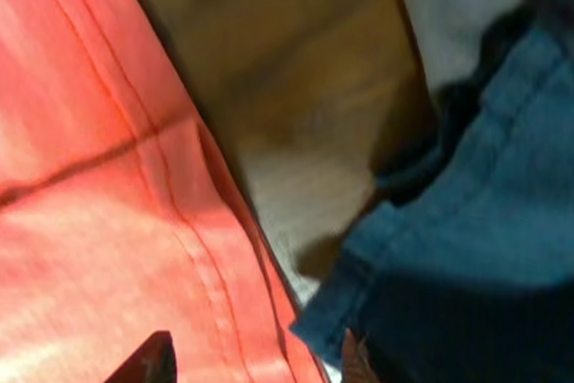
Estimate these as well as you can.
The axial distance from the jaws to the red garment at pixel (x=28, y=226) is 2 in.
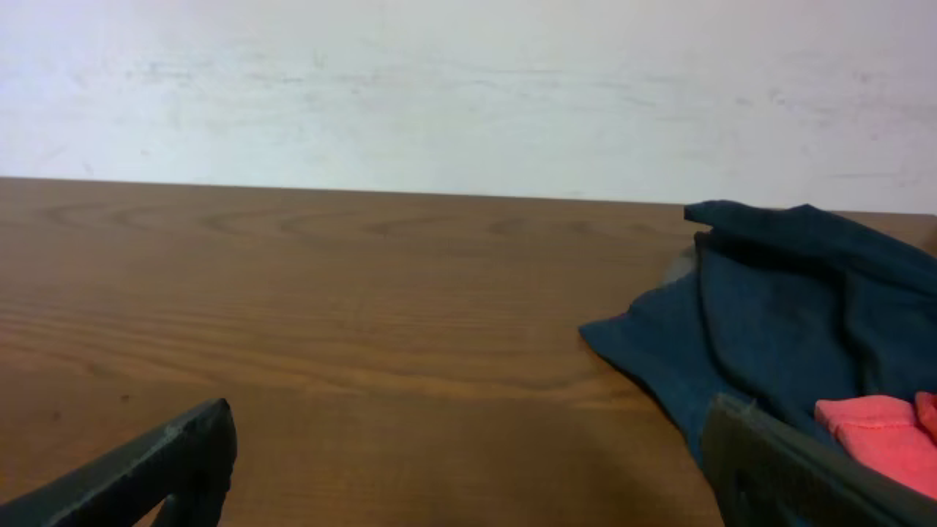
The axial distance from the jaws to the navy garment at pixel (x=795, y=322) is 9 in.
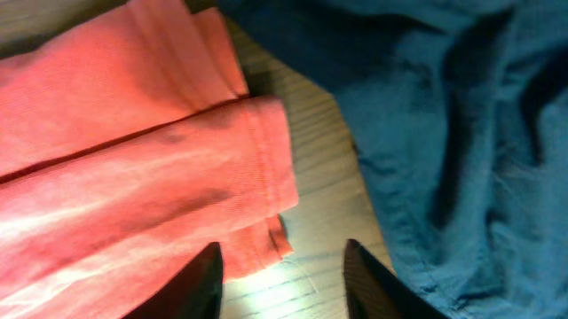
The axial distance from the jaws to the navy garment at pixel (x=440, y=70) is 4 in.
